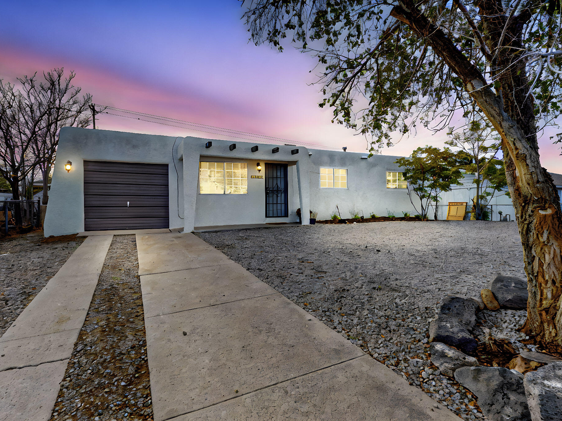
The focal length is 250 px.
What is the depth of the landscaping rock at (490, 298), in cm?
244.7
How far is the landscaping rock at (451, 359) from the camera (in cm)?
169.3
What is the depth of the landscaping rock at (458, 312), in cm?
225.0
